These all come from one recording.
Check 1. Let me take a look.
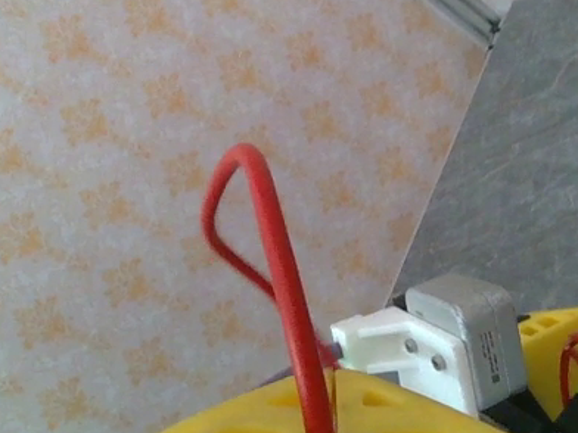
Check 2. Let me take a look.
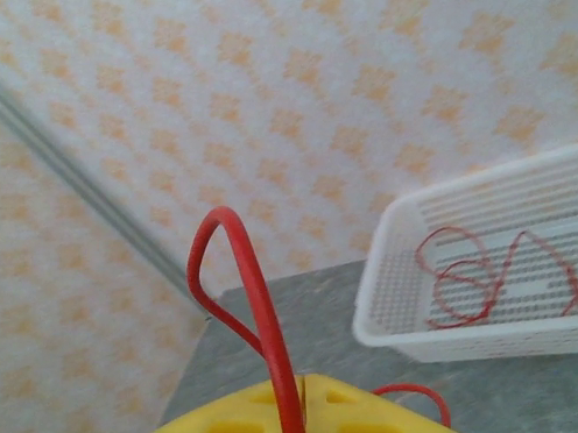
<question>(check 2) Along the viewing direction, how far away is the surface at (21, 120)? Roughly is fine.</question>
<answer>Relative to the camera, the surface at (21, 120) sits at a depth of 0.80 m.</answer>
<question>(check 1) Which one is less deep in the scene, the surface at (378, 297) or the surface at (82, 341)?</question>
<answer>Between the surface at (82, 341) and the surface at (378, 297), the nearer to the camera turns out to be the surface at (82, 341).</answer>
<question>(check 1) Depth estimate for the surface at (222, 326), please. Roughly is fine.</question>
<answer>The photo places the surface at (222, 326) at a depth of 0.72 m.</answer>
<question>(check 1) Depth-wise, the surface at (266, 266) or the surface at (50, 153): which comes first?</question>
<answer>Comparing the surface at (266, 266) with the surface at (50, 153), the nearer to the camera is the surface at (50, 153).</answer>
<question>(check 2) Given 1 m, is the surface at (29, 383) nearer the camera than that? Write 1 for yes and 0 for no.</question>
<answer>1</answer>
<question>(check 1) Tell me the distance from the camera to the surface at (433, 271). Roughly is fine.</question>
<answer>The surface at (433, 271) sits 0.66 m from the camera.</answer>
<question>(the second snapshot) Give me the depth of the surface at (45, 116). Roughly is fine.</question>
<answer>The distance between the lens and the surface at (45, 116) is 0.81 m.</answer>
